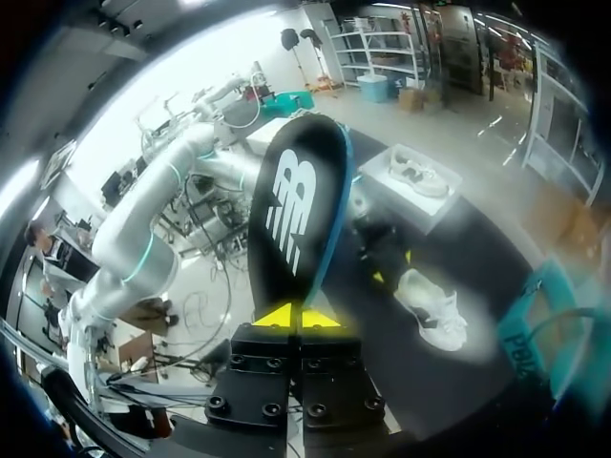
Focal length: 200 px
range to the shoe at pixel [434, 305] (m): 0.401
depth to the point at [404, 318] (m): 0.494
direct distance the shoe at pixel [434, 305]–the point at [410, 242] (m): 0.271
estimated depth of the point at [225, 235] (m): 2.017
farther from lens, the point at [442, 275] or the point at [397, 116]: point at [397, 116]
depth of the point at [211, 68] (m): 2.506
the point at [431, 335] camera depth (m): 0.404
